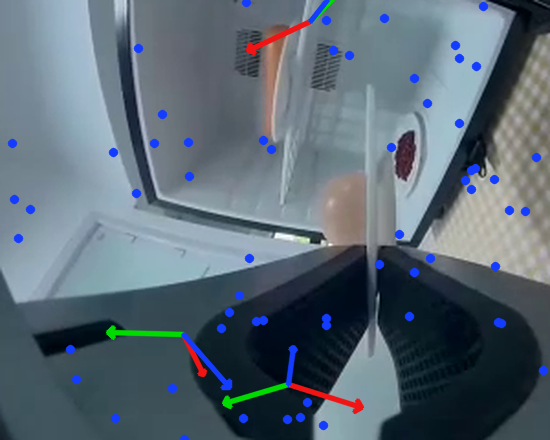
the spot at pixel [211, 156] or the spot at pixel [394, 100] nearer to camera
The spot at pixel [394, 100]
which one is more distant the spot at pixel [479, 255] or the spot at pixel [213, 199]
The spot at pixel [213, 199]
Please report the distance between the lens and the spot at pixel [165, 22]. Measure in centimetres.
31 cm
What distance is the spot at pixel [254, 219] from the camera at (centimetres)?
47 cm
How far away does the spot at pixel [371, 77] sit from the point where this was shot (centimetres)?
43 cm
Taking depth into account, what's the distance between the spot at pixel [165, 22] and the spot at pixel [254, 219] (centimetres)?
31 cm
